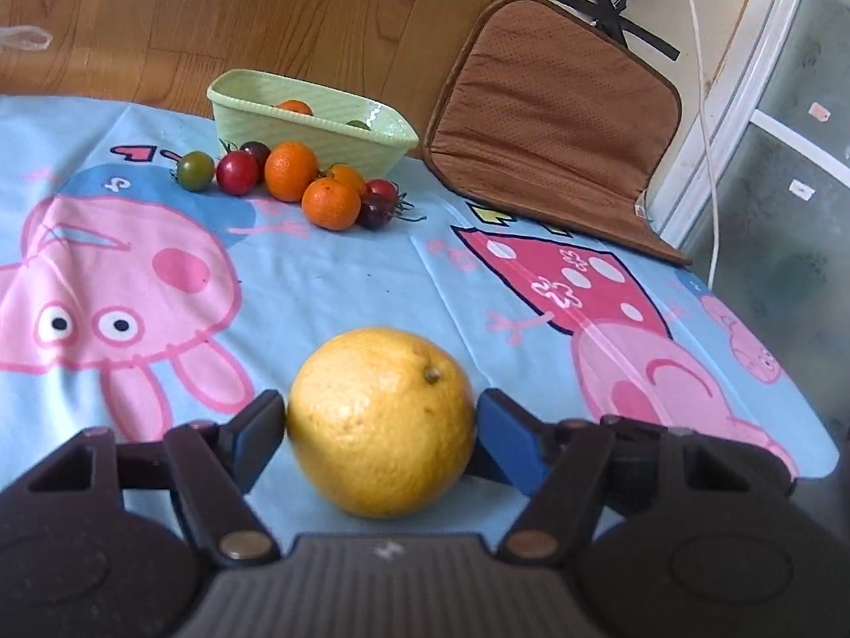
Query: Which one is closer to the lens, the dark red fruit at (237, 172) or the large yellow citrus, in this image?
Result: large yellow citrus
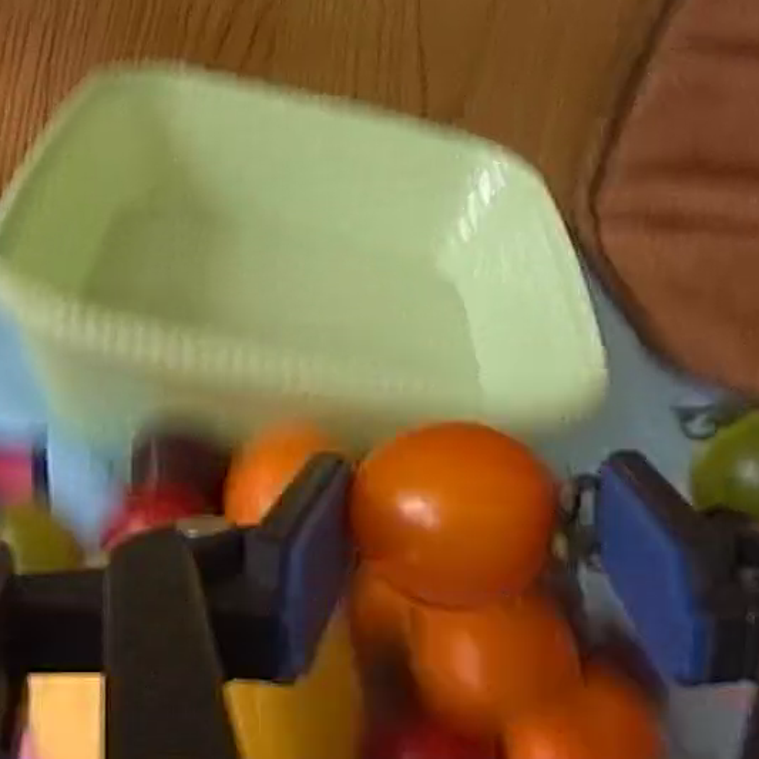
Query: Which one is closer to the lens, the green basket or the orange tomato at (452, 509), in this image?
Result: orange tomato
